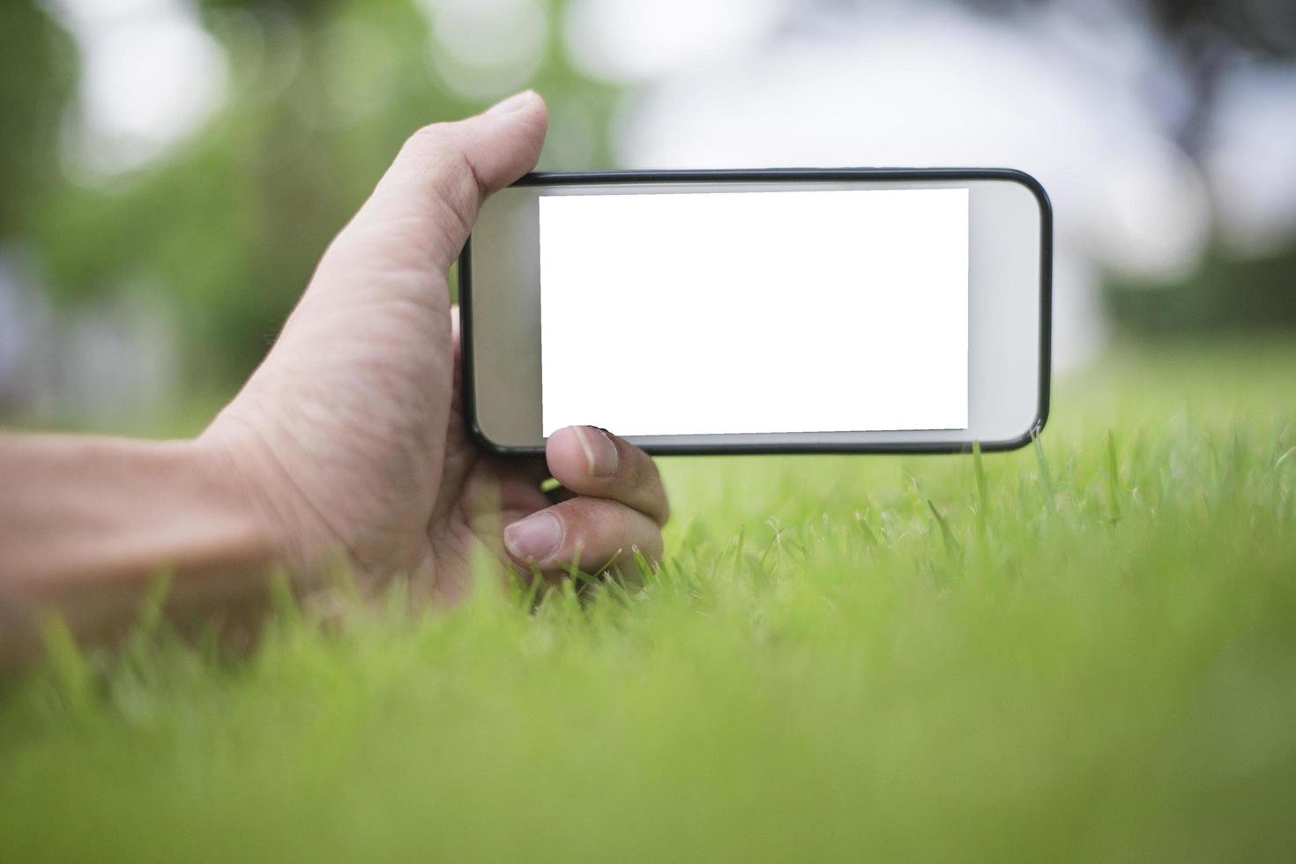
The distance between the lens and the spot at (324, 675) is 21.3 centimeters.
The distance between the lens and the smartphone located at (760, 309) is 30.4 centimeters.
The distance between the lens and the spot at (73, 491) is 23.0 centimeters.
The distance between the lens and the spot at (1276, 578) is 21.9 centimeters.
